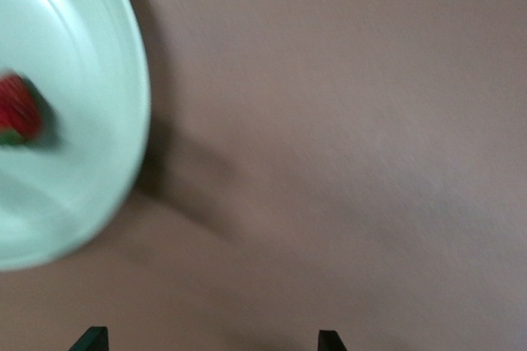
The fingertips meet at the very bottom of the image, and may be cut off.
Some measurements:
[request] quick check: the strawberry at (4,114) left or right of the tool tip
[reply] Left
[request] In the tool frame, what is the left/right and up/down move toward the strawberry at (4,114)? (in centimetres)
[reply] Left 9.9cm, up 10.9cm
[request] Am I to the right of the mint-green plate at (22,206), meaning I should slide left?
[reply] Yes
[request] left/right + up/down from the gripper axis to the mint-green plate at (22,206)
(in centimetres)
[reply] Left 11.4cm, up 6.4cm
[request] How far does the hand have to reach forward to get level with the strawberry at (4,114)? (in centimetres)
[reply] 1.1cm
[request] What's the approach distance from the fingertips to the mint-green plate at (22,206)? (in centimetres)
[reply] 4.7cm
